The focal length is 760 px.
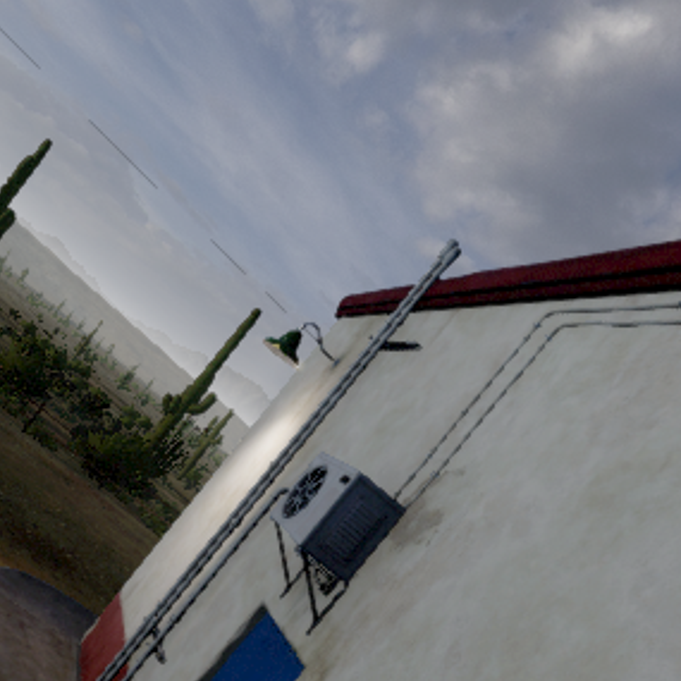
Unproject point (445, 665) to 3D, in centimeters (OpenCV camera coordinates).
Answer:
(45, 140, 318)

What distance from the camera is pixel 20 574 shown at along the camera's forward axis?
8.66 meters

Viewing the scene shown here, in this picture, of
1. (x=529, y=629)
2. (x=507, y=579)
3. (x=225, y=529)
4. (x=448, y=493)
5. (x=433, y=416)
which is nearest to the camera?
(x=529, y=629)

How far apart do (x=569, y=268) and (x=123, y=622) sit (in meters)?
5.31

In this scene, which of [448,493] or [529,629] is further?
[448,493]

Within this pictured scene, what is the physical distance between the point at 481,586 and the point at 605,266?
2.06 meters

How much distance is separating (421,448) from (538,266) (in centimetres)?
141

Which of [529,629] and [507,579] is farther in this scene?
[507,579]

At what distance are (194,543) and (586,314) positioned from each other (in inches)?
172

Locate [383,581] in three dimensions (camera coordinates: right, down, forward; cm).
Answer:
(23, 133, 407)

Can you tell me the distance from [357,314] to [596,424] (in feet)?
15.6

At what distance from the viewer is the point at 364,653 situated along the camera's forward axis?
145 inches

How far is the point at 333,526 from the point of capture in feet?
13.9

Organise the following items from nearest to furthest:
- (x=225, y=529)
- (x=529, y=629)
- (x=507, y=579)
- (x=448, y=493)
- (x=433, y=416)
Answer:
(x=529, y=629) → (x=507, y=579) → (x=448, y=493) → (x=433, y=416) → (x=225, y=529)

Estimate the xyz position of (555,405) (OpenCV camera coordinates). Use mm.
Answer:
(1066, 375, 4130)

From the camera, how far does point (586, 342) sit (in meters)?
4.37

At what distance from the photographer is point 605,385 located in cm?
392

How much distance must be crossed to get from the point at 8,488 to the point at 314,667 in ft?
32.1

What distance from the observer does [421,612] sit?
3597 mm

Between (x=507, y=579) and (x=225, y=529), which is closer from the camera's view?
(x=507, y=579)

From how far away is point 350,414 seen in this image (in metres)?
6.43

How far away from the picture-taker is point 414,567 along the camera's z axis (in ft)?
12.9

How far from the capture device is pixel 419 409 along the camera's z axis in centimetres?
541
